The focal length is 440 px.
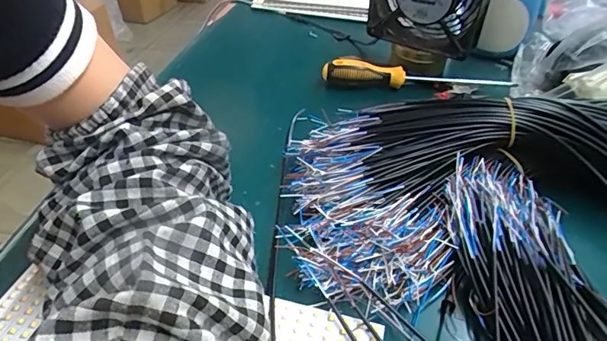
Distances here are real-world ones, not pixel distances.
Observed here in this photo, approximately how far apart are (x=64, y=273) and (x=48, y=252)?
2.4 cm

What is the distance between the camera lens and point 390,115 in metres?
0.37

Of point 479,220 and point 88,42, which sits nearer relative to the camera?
point 88,42

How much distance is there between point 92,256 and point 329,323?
139 millimetres

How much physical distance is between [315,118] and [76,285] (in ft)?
0.86

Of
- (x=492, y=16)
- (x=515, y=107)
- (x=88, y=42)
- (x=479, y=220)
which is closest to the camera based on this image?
(x=88, y=42)

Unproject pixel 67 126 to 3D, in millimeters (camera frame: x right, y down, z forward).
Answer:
(-139, -26, 259)

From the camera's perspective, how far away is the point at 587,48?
413 millimetres

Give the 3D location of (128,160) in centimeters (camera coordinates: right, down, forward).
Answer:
(-9.7, -0.5, 24.6)

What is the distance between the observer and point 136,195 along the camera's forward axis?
0.782ft

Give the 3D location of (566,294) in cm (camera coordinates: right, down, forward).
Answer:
(14.8, 7.0, 24.8)

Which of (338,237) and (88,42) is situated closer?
(88,42)

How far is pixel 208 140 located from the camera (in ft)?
0.92

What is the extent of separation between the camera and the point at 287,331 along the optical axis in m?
0.26

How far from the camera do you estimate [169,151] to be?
259mm

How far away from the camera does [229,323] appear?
0.20 metres

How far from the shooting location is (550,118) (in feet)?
1.08

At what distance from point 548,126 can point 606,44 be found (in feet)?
0.48

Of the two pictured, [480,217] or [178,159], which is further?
[480,217]

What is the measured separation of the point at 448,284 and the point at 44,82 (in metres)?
0.27

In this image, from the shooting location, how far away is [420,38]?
502mm

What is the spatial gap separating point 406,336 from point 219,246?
0.13 metres

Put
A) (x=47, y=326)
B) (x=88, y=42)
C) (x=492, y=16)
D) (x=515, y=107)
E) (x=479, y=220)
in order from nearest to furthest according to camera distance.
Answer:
(x=47, y=326) → (x=88, y=42) → (x=479, y=220) → (x=515, y=107) → (x=492, y=16)
